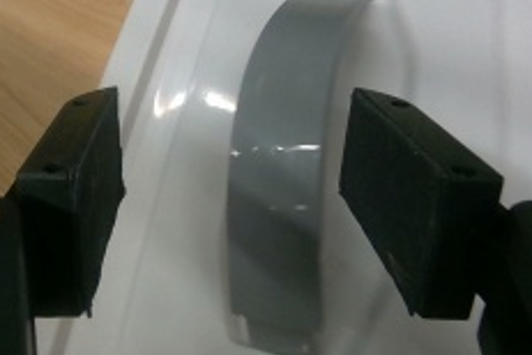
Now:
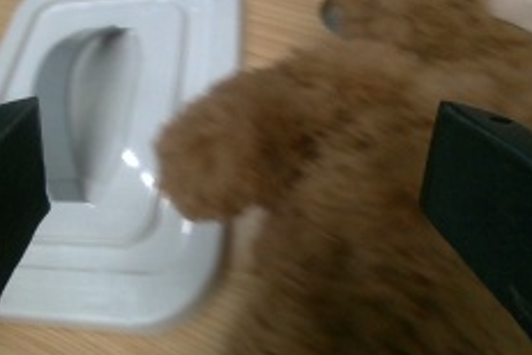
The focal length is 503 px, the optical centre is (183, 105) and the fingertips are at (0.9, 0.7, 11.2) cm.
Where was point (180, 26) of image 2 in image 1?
[489, 1]
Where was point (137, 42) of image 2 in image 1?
[393, 22]
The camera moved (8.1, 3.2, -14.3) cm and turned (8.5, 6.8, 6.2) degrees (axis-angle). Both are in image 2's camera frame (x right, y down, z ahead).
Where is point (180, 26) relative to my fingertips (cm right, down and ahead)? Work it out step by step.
In image 1: (489, 1)
Lens distortion: small
Without the rotation = (489, 1) rotated by (-8.5, -6.8, -6.2) degrees = (399, 54)
Disparity in x = 399 − 180 = 219 px
Pixels from centre = 399 − 183 = 216 px
Depth = (focal length × move right − pixels from centre × move ahead) ÷ disparity = (503 × 8.1 − 216 × (-14.3)) ÷ 219 = (4074.3 − (-3088.8)) ÷ 219 = 7163.1 ÷ 219 = 32.7 cm
Right of the camera = (x − centre x) × depth ÷ focal length = (180 − 183) × 32.7 ÷ 503 = -0.2 cm
Down from the camera = (y − centre y) × depth ÷ focal length = (26 − 105) × 32.7 ÷ 503 = -5.1 cm
From the fingertips = (right, down, depth) − fingertips = (-0.2, -5.1, 32.7) − (0.9, 0.7, 11.2) = (-1.1, -5.8, 21.5) cm
Between the fingers? no
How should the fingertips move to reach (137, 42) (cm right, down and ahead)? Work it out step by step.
In image 1: (393, 22)
Lens distortion: small
Without the rotation = (393, 22) rotated by (-8.5, -6.8, -6.2) degrees = (318, 81)
Disparity in x = 318 − 137 = 181 px
Pixels from centre = 318 − 183 = 135 px
Depth = (focal length × move right − pixels from centre × move ahead) ÷ disparity = (503 × 8.1 − 135 × (-14.3)) ÷ 181 = (4074.3 − (-1930.5)) ÷ 181 = 6004.8 ÷ 181 = 33.2 cm
Right of the camera = (x − centre x) × depth ÷ focal length = (137 − 183) × 33.2 ÷ 503 = -3.0 cm
Down from the camera = (y − centre y) × depth ÷ focal length = (42 − 105) × 33.2 ÷ 503 = -4.2 cm
From the fingertips = (right, down, depth) − fingertips = (-3.0, -4.2, 33.2) − (0.9, 0.7, 11.2) = (-3.9, -4.9, 22.0) cm
Between the fingers? no
